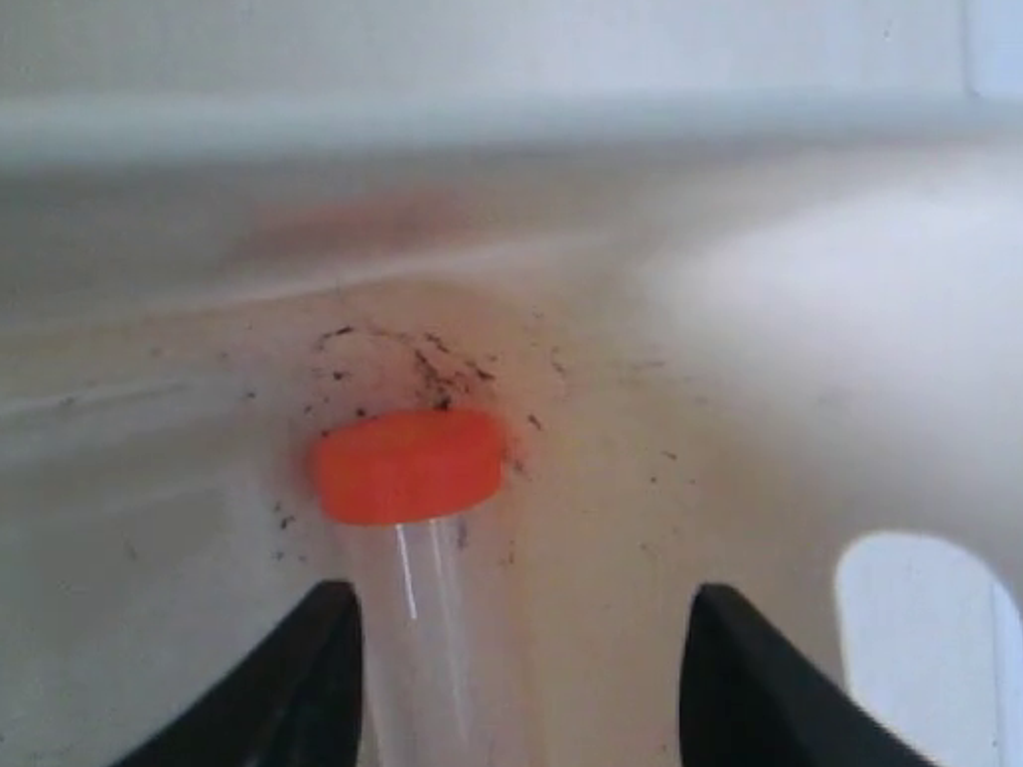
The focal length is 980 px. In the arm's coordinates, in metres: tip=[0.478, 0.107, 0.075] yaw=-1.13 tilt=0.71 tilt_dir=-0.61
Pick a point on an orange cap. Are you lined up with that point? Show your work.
Orange cap: pixel (406, 465)
Where the gripper would land if lowered straight down: (280, 552)
Error right in the image ≈ 0.015 m
Error up in the image ≈ 0.017 m
Image right, in the arm's axes = (cos(yaw), sin(yaw)) = (cos(-1.13), sin(-1.13)) = (0.427, -0.904)
Image up, in the arm's axes = (-sin(yaw), cos(yaw)) = (0.904, 0.427)
Move = error right × image right + error up × image up = 0.015 × (0.427, -0.904) + 0.017 × (0.904, 0.427) = (0.022, -0.006) m
Goal = tip + move = (0.478, 0.107) + (0.022, -0.006) = (0.500, 0.101) m
Distance to move = √(0.022² + (-0.006)²) = 0.023 m
Lined up (within 0.02 m)? 0.023 ≥ 0.02, so no
